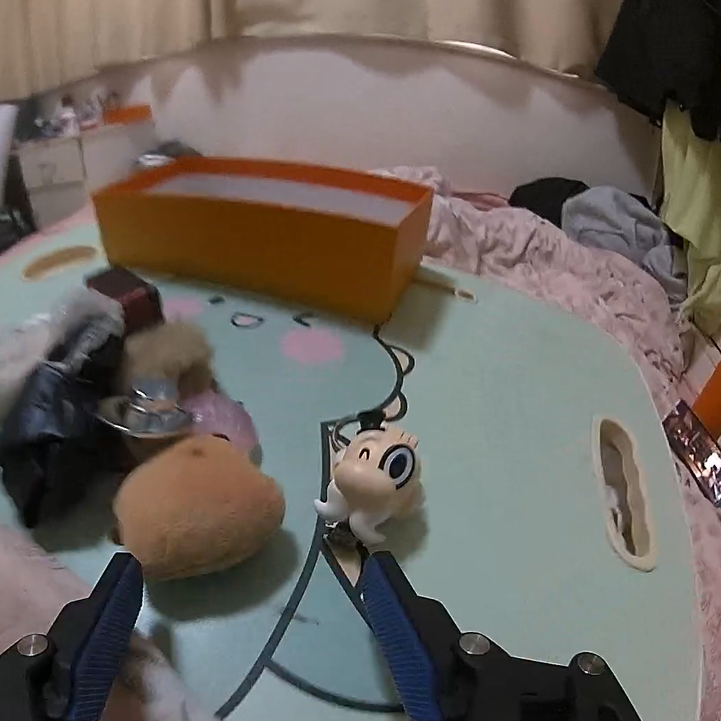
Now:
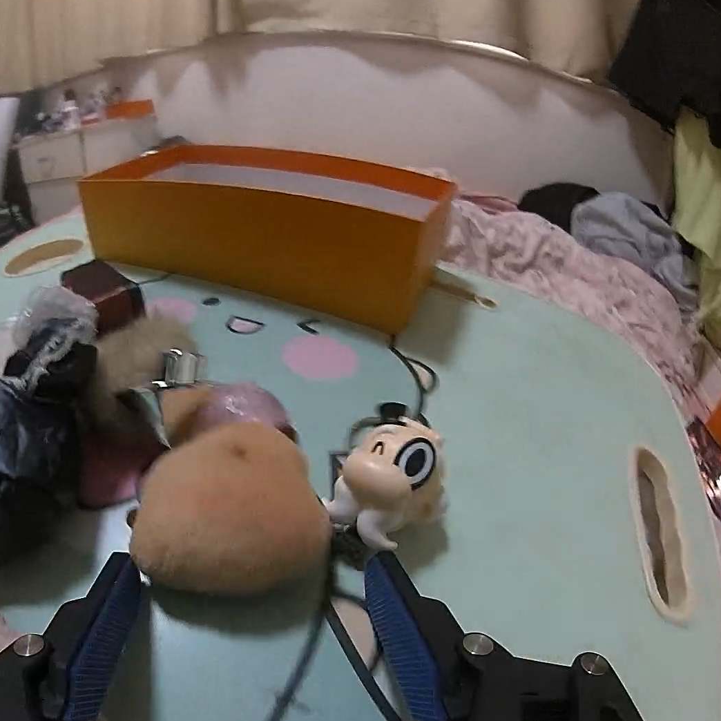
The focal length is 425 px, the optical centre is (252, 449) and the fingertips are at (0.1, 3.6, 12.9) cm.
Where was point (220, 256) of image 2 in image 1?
[223, 261]
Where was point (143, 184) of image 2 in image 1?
[152, 197]
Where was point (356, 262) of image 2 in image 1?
[342, 265]
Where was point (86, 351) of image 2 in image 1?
[117, 342]
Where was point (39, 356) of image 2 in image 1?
[79, 344]
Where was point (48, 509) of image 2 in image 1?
[90, 468]
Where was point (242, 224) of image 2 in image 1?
[243, 234]
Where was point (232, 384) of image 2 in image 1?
[235, 374]
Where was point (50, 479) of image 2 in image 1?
[93, 442]
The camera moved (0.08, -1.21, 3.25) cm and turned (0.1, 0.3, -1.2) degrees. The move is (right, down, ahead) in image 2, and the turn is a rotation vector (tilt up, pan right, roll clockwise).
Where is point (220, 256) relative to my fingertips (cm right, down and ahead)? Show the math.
In image 1: (223, 261)
Lens distortion: too large to triangulate
Estimated depth ≈ 23.4 cm
Right of the camera ≈ -1.9 cm
Down from the camera ≈ -11.5 cm
Offset = (right, down, depth) − fingertips = (-1.9, -11.5, 23.4) − (0.1, 3.6, 12.9) = (-2.0, -15.1, 10.5) cm
Would the fingertips close on that exact spot? no
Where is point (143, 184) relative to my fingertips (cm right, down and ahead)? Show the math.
In image 1: (152, 197)
Lens distortion: too large to triangulate
Estimated depth ≈ 21.7 cm
Right of the camera ≈ -6.6 cm
Down from the camera ≈ -16.2 cm
Offset = (right, down, depth) − fingertips = (-6.6, -16.2, 21.7) − (0.1, 3.6, 12.9) = (-6.7, -19.8, 8.8) cm
Would the fingertips close on that exact spot? no
